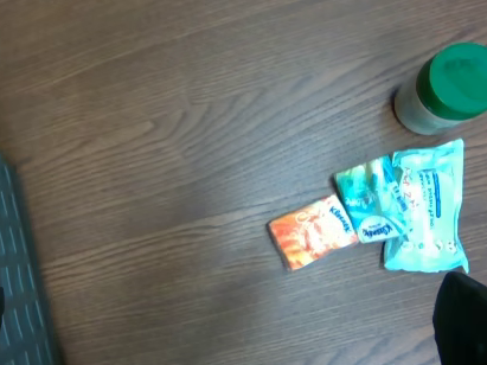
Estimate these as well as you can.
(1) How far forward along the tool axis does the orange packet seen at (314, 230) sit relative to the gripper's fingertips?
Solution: 23.5 cm.
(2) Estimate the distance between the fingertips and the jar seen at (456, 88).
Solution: 33.5 cm.
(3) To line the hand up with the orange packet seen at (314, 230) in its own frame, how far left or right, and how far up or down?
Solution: Right by 10.5 cm, down by 15.4 cm.
